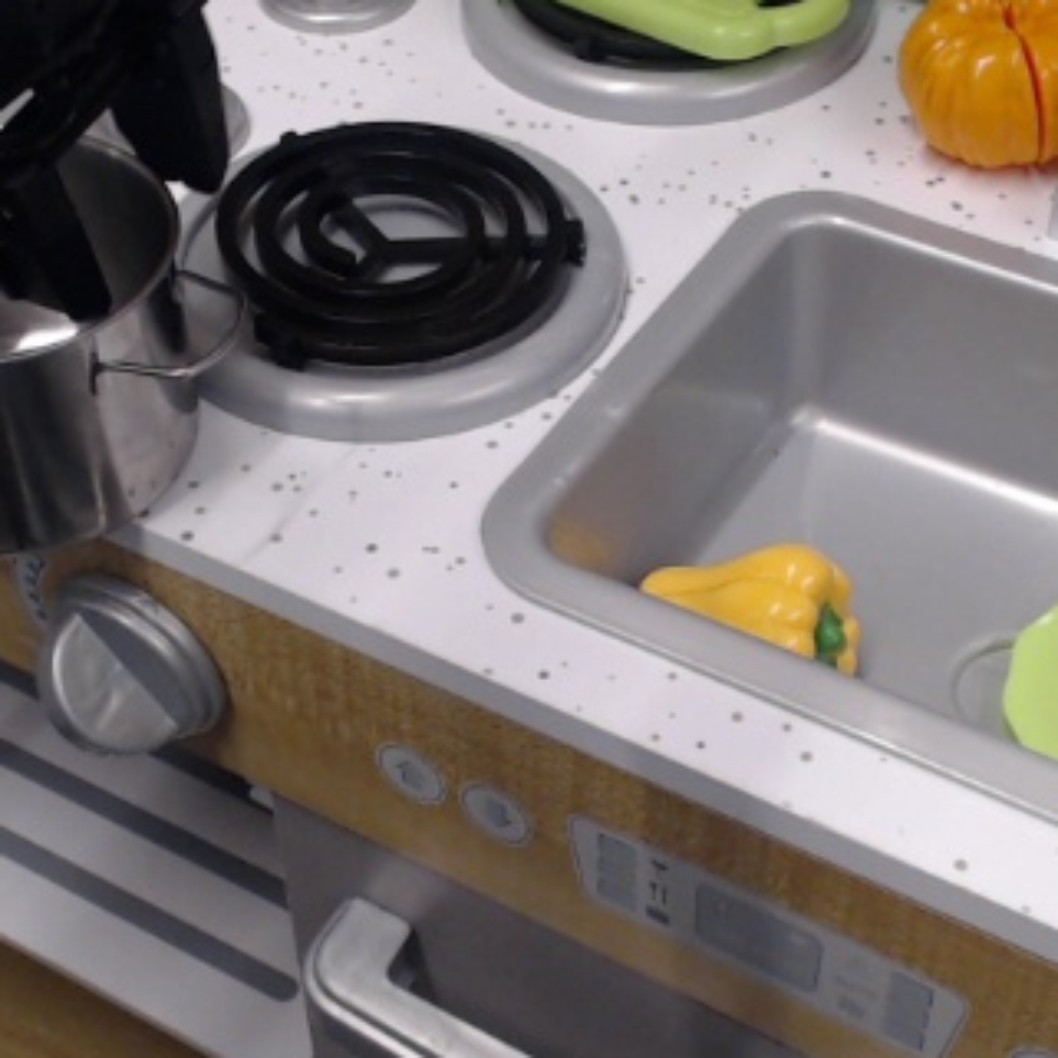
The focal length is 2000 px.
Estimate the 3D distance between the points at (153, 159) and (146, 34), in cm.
4.3
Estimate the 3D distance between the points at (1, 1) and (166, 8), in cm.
5.2
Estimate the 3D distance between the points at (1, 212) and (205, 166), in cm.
7.3
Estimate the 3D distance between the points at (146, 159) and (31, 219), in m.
0.076
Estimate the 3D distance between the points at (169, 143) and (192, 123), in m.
0.013
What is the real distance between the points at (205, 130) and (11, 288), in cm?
6.2
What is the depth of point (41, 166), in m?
0.446
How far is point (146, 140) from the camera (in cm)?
51.2
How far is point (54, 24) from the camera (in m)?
0.442
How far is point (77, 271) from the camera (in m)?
0.468
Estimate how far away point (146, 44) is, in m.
0.483
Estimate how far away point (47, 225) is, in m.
0.453
